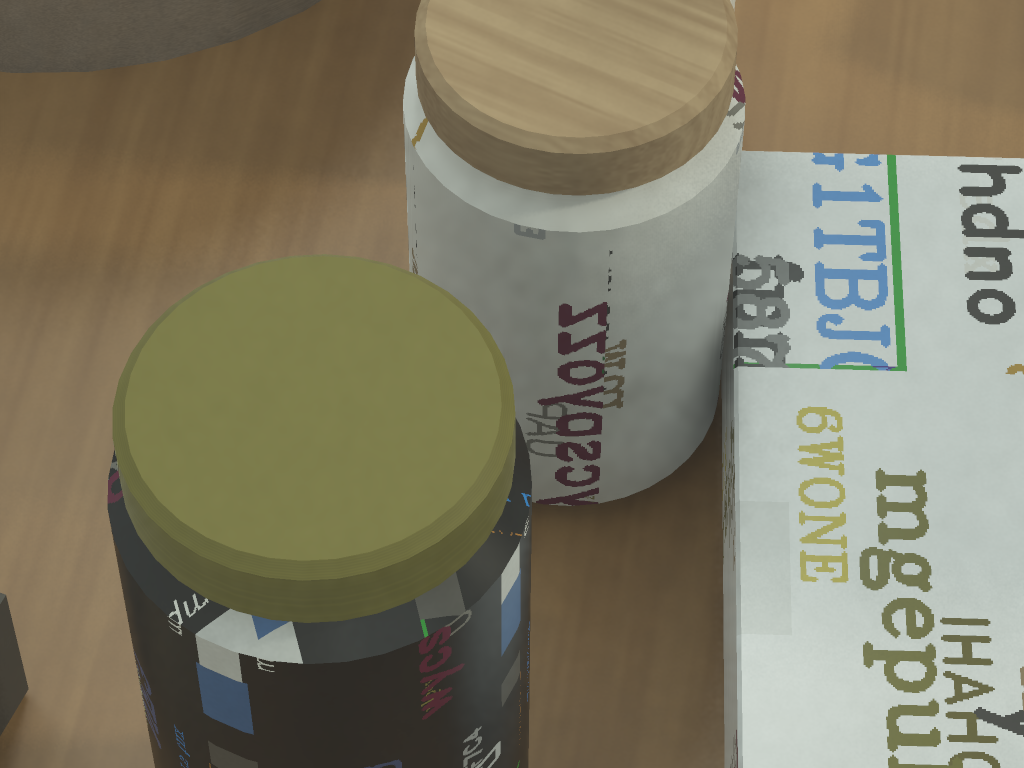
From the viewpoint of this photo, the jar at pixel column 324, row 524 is 17 in away.
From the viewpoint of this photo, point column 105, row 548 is 24 in away.
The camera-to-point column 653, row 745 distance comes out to 23 in.
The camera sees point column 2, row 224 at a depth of 26 in.
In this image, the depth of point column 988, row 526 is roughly 22 in.
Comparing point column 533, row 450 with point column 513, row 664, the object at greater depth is point column 533, row 450.
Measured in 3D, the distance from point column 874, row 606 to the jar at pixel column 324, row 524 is 6 in.
